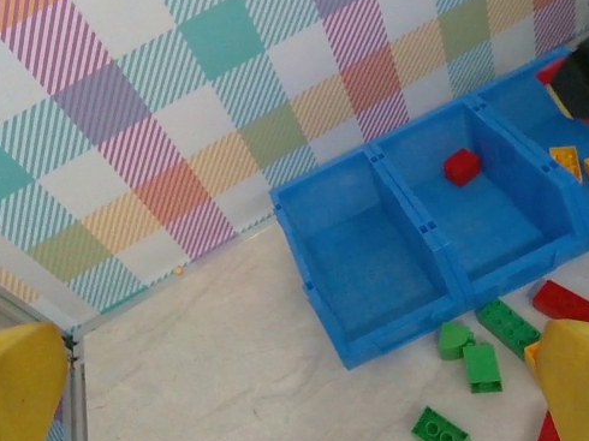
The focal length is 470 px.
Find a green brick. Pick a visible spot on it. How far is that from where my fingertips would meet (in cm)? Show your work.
Where the fingertips would meet: pixel (300, 347), depth: about 9.3 cm
Green brick: pixel (480, 358), depth: about 49.1 cm
Forward = object depth - fingertip depth = 49.1 - 9.3 = 39.8 cm
Right of the fingertips: about 19.2 cm
Down from the fingertips: about 16.4 cm
Straight-line distance = sqrt(forward^2 + right^2 + down^2) = sqrt(39.8^2 + 19.2^2 + 16.4^2) = 47.1 cm
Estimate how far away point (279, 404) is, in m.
0.563
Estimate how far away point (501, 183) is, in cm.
64.0
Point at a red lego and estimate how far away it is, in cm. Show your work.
Location: (464, 164)
Opposite edges: (449, 179), (474, 154)
Size in pixels = sqrt((474 - 449)^2 + (179 - 154)^2) = 35 px
True size: about 5.0 cm
Depth = focal length * true size / size in pixels = 470 * 5.0 / 35 = 67.1 cm
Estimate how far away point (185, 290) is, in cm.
73.7
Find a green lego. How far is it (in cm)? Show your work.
Location: (497, 316)
Opposite edges: (497, 338), (518, 314)
Size in pixels = sqrt((518 - 497)^2 + (338 - 314)^2) = 32 px
True size: about 3.5 cm
Depth = focal length * true size / size in pixels = 470 * 3.5 / 32 = 51.4 cm
